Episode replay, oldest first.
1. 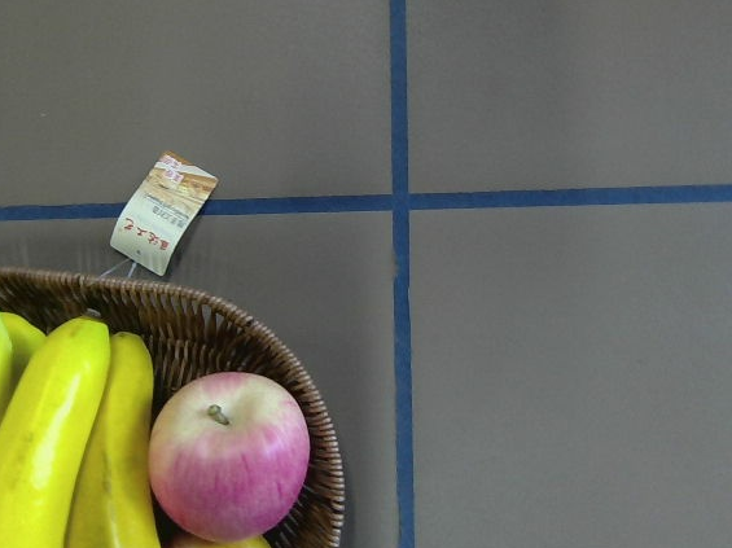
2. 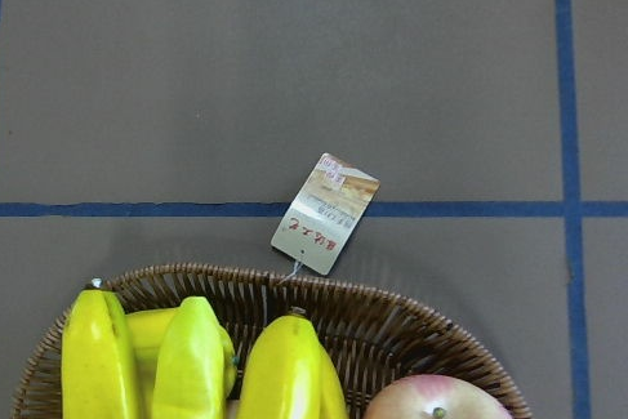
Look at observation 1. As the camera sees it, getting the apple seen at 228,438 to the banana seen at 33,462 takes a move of 86 mm left, 6 mm down and 17 mm back.
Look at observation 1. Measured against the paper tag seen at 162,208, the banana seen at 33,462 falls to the left in the image.
